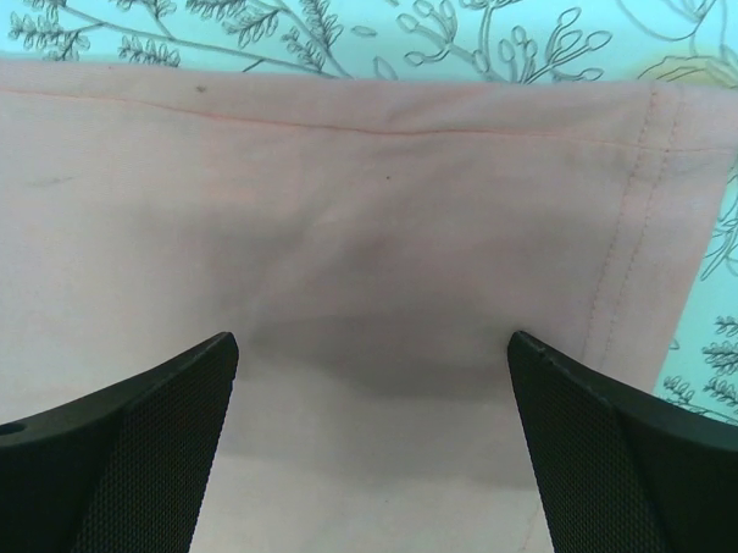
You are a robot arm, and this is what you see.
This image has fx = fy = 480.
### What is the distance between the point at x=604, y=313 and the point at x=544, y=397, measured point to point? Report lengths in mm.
45 mm

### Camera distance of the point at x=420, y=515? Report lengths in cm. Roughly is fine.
Roughly 18 cm.

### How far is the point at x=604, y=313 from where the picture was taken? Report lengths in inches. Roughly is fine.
6 in, roughly.

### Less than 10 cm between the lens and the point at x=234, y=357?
nope

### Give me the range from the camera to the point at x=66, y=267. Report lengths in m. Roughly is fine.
0.16 m or so.

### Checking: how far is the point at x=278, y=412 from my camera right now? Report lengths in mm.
Roughly 169 mm from the viewpoint.

